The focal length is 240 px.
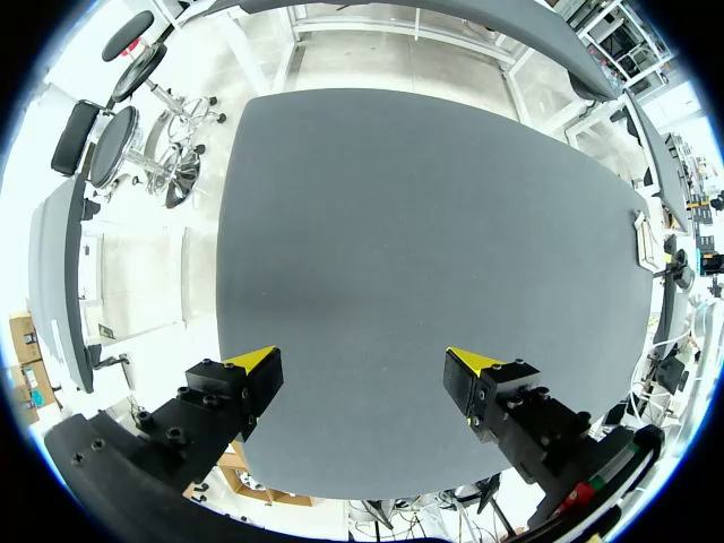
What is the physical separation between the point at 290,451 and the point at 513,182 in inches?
21.49

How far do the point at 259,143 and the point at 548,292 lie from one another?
1.622ft

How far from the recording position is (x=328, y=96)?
28.8 cm

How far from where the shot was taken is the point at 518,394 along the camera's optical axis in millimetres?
68

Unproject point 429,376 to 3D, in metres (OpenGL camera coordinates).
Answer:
(0.091, -0.145, -0.292)

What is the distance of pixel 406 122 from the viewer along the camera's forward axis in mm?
291

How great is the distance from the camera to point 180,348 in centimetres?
102.2

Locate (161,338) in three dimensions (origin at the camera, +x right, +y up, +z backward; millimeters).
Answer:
(-1191, -416, -1005)

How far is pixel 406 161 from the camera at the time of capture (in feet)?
0.955

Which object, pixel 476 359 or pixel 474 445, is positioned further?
pixel 474 445

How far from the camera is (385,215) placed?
0.290 m

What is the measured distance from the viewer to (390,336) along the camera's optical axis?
29.0 cm

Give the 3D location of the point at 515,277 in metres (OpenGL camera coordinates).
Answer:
(0.222, -0.013, -0.296)

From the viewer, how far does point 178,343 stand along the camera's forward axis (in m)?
1.021

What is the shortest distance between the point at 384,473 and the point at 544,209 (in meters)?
0.511

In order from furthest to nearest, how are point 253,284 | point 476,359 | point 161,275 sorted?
1. point 161,275
2. point 253,284
3. point 476,359

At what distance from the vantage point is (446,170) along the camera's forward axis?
0.961 feet

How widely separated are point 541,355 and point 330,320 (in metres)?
0.349

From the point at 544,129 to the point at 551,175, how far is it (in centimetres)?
140.6

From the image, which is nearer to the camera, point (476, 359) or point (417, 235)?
point (476, 359)

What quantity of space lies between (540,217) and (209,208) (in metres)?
1.335

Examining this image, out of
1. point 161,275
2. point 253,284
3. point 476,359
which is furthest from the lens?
point 161,275
